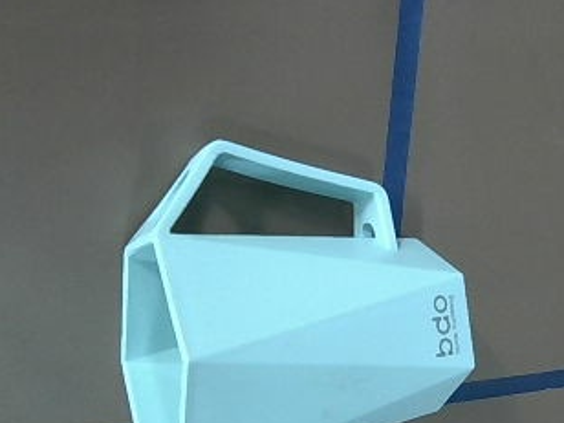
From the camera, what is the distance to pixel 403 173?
0.334m

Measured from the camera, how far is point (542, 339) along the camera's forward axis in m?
0.382

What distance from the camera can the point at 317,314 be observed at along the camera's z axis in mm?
265

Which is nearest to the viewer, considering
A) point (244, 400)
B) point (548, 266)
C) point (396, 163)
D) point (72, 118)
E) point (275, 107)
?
point (244, 400)

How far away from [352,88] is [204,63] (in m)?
0.056

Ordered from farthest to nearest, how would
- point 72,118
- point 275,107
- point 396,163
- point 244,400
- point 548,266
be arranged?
point 548,266
point 396,163
point 275,107
point 72,118
point 244,400

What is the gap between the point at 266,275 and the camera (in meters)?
0.266

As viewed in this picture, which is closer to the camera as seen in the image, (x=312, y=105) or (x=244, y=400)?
(x=244, y=400)

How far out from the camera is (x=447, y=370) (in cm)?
28.5

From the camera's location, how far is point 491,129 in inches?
13.44

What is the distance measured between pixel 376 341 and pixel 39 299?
0.384 ft

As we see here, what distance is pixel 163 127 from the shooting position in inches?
11.78

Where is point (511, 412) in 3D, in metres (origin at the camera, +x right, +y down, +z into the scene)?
(0.108, 0.095, 0.388)

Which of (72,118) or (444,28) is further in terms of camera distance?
(444,28)

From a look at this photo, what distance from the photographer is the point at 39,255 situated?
11.72 inches

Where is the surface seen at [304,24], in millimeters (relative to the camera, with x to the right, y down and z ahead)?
(8, -66, 305)

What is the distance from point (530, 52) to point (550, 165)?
0.167ft

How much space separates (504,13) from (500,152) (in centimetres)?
5.6

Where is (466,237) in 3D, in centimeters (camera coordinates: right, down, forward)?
(7.7, 1.1, 35.2)

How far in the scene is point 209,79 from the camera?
30.0cm

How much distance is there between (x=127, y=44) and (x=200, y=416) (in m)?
0.124

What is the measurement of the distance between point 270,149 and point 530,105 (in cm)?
11.3

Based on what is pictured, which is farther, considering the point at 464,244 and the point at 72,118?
the point at 464,244
